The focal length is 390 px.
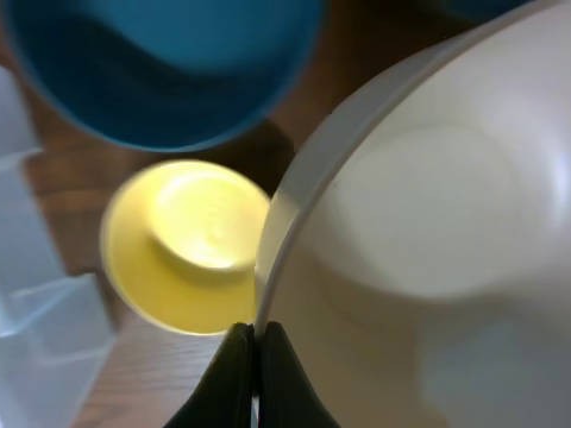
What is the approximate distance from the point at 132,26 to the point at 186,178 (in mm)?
107

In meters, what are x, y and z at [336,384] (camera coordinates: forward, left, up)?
(0.139, -0.018, -0.061)

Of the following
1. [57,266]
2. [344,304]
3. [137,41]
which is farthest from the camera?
[57,266]

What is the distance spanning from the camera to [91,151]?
0.27m

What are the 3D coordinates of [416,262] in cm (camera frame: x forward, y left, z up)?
(15.6, -5.1, -1.9)

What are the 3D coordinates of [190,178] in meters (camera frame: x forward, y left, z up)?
(0.273, 0.068, 0.025)

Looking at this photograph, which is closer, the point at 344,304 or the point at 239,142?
the point at 344,304

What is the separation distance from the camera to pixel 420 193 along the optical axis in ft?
0.47

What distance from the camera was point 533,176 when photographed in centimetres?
14.5

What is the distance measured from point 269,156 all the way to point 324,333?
15.5cm

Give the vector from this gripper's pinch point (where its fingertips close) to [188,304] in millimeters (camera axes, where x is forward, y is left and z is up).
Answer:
(184, 63, -32)

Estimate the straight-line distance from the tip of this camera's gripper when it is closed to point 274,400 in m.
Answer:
0.04

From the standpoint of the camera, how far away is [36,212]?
0.924 feet

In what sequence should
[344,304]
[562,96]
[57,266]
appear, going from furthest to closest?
1. [57,266]
2. [344,304]
3. [562,96]

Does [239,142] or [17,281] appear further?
[17,281]

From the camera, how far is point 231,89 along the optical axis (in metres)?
0.26

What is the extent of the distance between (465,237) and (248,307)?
167 millimetres

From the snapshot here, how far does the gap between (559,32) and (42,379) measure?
41.6cm

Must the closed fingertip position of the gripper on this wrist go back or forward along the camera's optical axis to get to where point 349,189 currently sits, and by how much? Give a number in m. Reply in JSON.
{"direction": "forward", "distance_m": 0.043}

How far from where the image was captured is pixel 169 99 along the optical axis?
0.26 meters

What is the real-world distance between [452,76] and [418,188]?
0.133 ft

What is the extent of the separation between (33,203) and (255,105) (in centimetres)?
19.6

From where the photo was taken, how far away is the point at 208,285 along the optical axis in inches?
11.52

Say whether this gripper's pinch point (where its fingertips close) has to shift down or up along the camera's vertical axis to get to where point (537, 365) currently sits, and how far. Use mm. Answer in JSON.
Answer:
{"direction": "down", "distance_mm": 24}

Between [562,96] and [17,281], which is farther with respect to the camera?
[17,281]

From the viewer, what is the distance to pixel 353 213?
14.3cm

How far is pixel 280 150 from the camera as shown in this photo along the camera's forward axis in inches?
10.63
